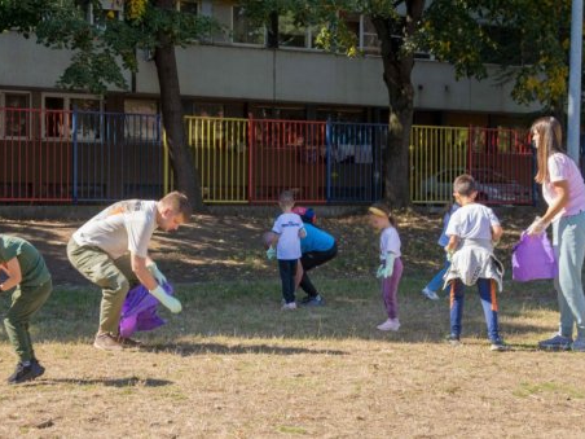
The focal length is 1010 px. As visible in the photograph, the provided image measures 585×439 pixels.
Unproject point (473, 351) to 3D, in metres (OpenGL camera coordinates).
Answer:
(1.56, -1.14, -8.73)

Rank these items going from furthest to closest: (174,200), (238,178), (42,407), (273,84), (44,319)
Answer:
(273,84)
(238,178)
(44,319)
(174,200)
(42,407)

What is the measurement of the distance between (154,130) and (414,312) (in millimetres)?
11907

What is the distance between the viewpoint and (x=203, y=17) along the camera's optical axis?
19.0 m

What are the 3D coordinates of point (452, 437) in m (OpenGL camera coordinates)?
(0.92, -1.25, -5.83)

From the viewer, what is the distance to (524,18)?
2258 centimetres

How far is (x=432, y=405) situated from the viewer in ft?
21.7

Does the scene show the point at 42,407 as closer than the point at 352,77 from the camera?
Yes

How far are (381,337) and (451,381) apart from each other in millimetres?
2210

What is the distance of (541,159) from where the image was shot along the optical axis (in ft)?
28.5

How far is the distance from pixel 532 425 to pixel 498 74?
86.5ft

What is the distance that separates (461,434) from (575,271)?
3.23 m

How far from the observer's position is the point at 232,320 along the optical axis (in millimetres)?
10742

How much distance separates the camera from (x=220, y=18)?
94.5 feet

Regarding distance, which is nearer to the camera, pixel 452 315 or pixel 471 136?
pixel 452 315

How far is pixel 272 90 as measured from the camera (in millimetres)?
29434

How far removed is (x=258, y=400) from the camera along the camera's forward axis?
6.60m

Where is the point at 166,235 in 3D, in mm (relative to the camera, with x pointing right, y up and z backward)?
(-2228, -274, -17701)

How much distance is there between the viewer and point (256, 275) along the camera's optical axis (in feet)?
51.9

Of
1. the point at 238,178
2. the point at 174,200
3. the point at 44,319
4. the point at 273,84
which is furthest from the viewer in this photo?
the point at 273,84

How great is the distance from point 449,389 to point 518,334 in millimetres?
3053

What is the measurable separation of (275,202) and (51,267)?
804 cm
